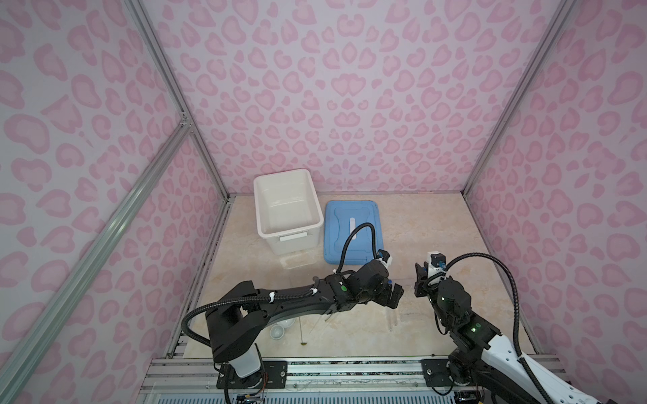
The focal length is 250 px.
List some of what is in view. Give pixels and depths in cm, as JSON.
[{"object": "small white ceramic dish", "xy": [277, 332], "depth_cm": 82.2}, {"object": "white plastic storage bin", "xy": [288, 213], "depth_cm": 115.4}]
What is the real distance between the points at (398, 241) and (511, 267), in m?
0.434
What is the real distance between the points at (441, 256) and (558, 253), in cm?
42.1
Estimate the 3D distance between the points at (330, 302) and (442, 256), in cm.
33.4
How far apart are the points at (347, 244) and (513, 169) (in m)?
0.776
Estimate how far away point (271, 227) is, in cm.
110.0
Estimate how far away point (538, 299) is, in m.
0.846
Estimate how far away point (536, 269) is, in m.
0.857
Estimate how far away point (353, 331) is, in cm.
83.1
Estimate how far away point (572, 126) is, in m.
0.723
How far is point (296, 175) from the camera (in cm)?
109.1
